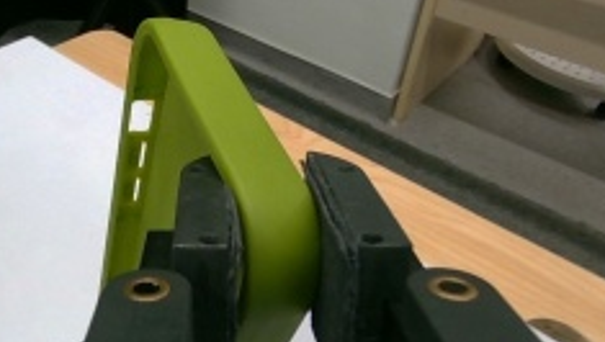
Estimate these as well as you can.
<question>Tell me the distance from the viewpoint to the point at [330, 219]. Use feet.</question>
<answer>approx. 0.3 feet</answer>
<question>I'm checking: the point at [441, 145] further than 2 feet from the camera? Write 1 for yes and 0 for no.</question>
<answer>1</answer>
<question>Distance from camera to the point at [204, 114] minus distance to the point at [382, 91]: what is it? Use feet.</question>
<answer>approx. -5.0 feet</answer>
